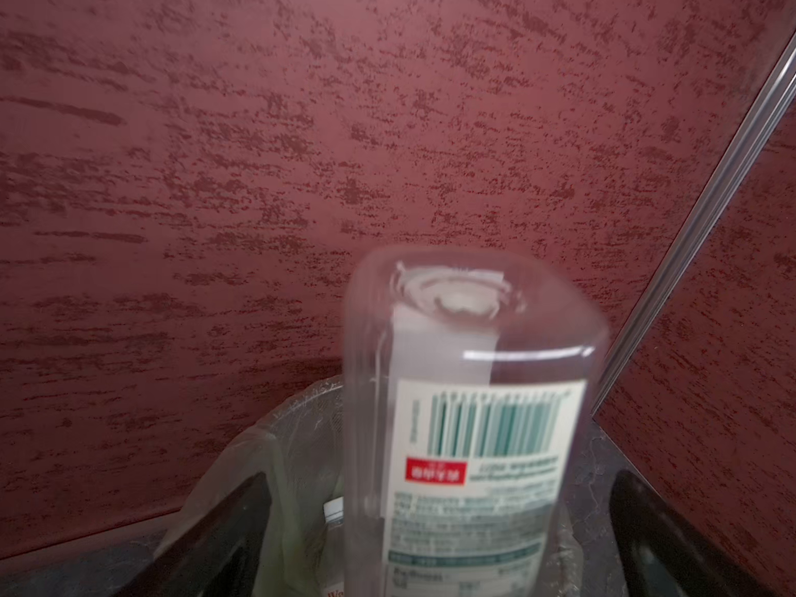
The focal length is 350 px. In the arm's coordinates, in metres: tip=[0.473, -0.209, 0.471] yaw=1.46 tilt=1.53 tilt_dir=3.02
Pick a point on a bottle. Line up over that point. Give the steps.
Bottle: at (331, 559)
Where the gripper would land: (436, 495)
Gap right in the picture ≈ -0.036 m
Gap up in the picture ≈ 0.142 m (as if seen from straight overhead; perspective puts the point's pixel below the landing spot)
Picture right, in the arm's axes = (cos(yaw), sin(yaw)) = (cos(1.46), sin(1.46)) = (0.111, 0.994)
Picture up, in the arm's axes = (-sin(yaw), cos(yaw)) = (-0.994, 0.111)
Move = gap right · picture right + gap up · picture up = -0.036 · (0.111, 0.994) + 0.142 · (-0.994, 0.111) = (-0.145, -0.020) m
Goal = tip + move = (0.473, -0.209) + (-0.145, -0.020) = (0.328, -0.229) m
Length of the move = √((-0.145)² + (-0.020)²) = 0.146 m
Lined up before moving (within 0.02 m)? 0.146 ≥ 0.02, so no
